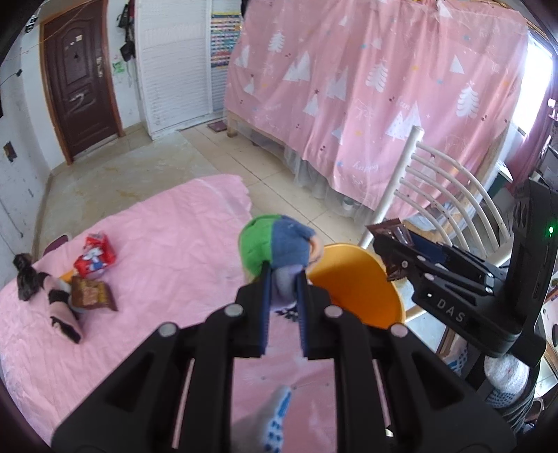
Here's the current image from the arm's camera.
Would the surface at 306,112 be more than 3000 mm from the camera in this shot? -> no
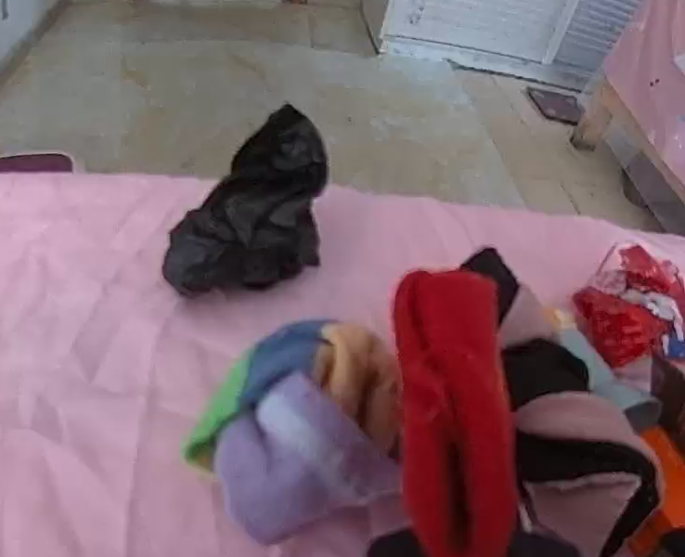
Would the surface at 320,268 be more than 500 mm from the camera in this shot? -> no
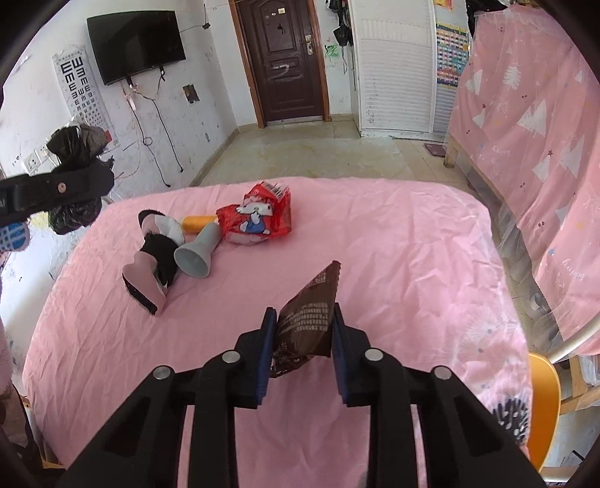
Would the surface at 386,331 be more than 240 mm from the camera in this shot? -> no
